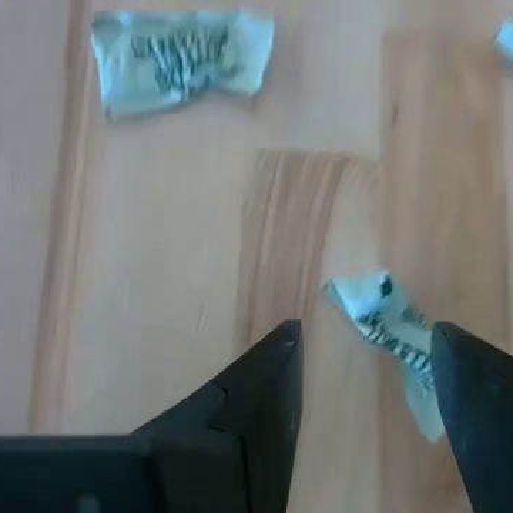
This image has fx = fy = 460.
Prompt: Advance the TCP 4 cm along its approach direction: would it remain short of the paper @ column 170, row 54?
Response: yes

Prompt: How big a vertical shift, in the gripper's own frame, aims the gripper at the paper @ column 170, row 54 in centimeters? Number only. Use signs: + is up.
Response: 6.7

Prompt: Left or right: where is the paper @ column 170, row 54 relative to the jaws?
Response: left

